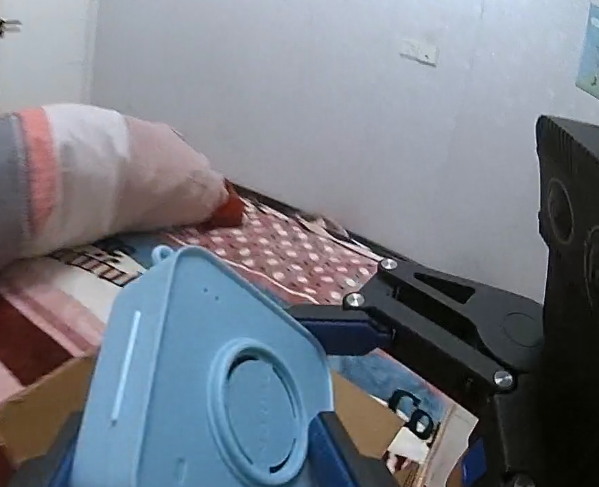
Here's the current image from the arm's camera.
Need to know how much deeper the spot at (149,51) is than the spot at (294,299).
a: 606 centimeters
b: 323 centimeters
c: 172 centimeters
d: 1138 centimeters
c
what depth is the spot at (304,41) at
a: 192 centimeters
b: 94 centimeters
a
Which one is farther, camera-wise: the spot at (149,444) or the spot at (41,60)?
a: the spot at (149,444)
b: the spot at (41,60)
b
Distance of the spot at (149,51) relative to the spot at (149,444)?
a: 275 centimeters
b: 462 centimeters
a
In this picture, how far from the camera is the spot at (311,106)?
a: 119 centimeters
b: 202 centimeters
b
Distance, the spot at (311,106) to the spot at (156,8)?
a: 30 centimeters
b: 61 centimeters
c: 121 centimeters
c
I'd like the distance from the camera to the spot at (156,8).
a: 223 centimeters
b: 125 centimeters
a
